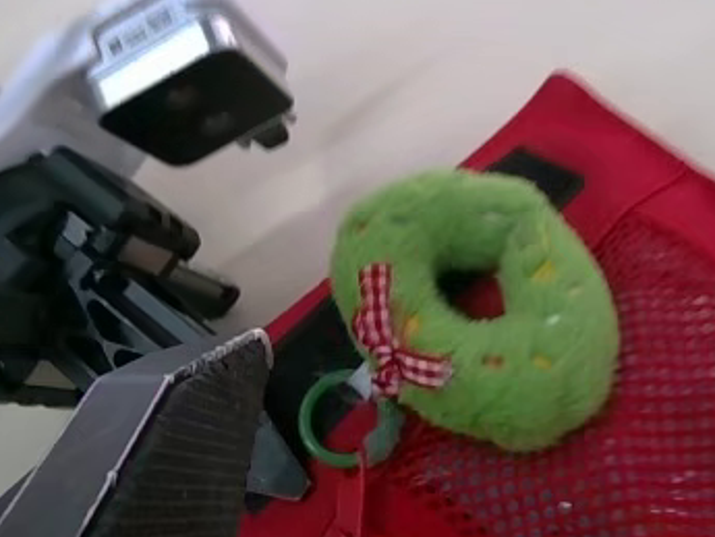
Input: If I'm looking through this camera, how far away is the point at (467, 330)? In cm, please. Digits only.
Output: 19.5
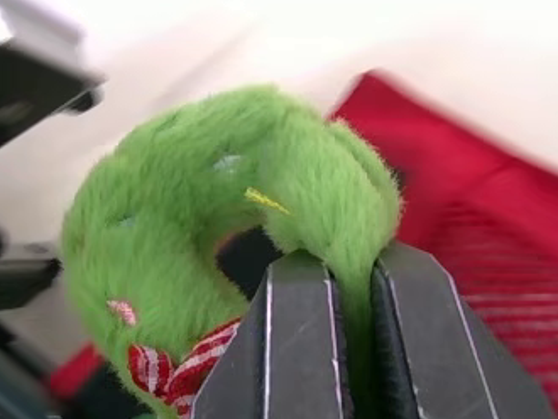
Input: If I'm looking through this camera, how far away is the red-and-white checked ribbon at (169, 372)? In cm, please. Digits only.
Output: 10.3
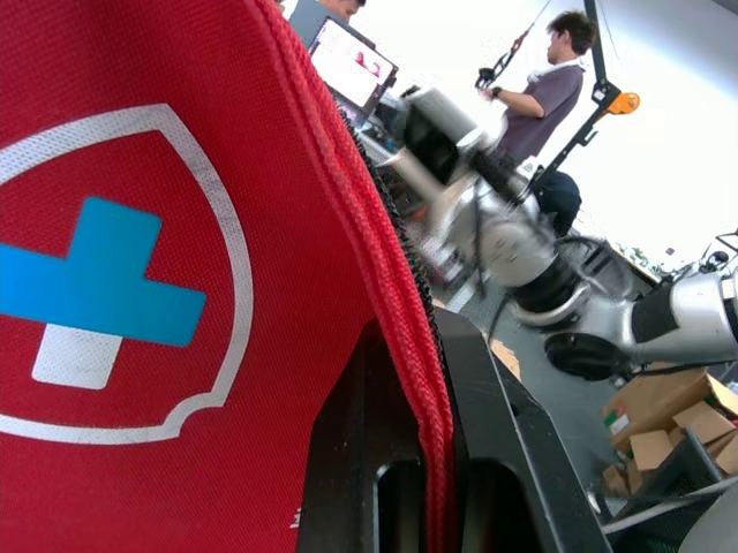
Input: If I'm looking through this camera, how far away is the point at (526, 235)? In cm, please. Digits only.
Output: 35.0
